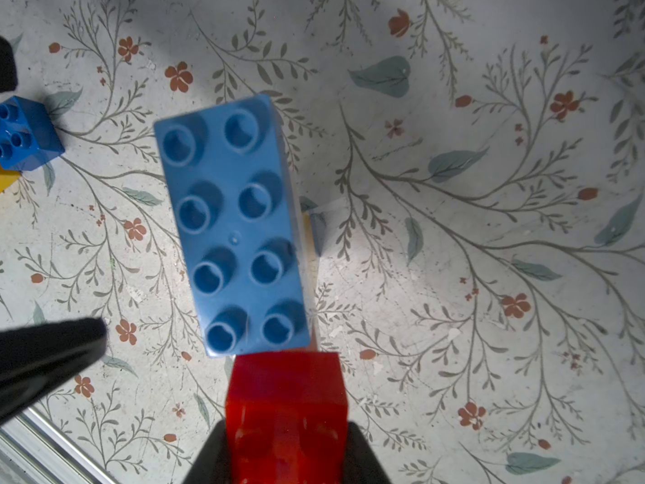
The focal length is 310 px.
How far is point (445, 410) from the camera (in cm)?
20.9
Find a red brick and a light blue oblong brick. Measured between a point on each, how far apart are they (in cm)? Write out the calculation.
Red brick: pixel (284, 408), depth ≈ 7.6 cm
Light blue oblong brick: pixel (234, 224), depth ≈ 8.0 cm
Gap in the image plane ≈ 4.5 cm
Depth gap = 8.0 - 7.6 = 0.4 cm
Total distance = √(gap in the image plane² + depth gap²) = √(4.5² + 0.4²) = 4.5 cm
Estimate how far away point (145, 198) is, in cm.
20.6
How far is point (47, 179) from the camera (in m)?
0.212
